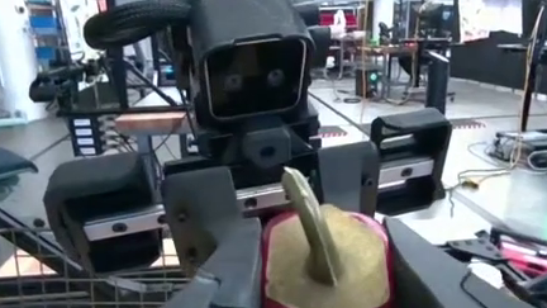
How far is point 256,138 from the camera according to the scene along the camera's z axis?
185mm

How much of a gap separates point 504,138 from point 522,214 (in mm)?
1375

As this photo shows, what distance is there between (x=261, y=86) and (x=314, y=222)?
0.365 ft

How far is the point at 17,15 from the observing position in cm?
440.3

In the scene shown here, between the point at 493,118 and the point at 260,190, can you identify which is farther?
the point at 493,118

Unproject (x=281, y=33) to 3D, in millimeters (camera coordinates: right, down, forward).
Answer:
(3, -49, 170)

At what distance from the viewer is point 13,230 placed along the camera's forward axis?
442 mm

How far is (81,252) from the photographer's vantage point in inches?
7.33

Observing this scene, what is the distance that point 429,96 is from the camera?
2820 millimetres

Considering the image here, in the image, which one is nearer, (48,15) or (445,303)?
(445,303)

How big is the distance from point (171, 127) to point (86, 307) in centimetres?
134.2

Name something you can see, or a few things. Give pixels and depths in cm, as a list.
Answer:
- green stem [308, 221]: 8.3 cm

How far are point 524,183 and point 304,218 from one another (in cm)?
369.3

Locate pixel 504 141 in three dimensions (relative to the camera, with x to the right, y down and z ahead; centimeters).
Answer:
(214.4, -11.5, 378.0)

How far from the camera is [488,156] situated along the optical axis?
3746 millimetres

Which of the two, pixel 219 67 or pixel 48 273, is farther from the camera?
pixel 48 273

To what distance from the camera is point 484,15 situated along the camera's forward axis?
13.013ft

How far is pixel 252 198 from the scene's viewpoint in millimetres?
180
